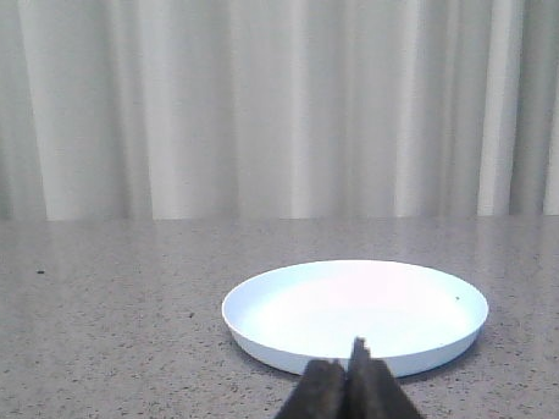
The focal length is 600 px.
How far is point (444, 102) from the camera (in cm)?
74.4
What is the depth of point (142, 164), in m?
0.750
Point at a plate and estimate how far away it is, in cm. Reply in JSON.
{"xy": [416, 316], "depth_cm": 45.1}
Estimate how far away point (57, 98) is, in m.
0.709
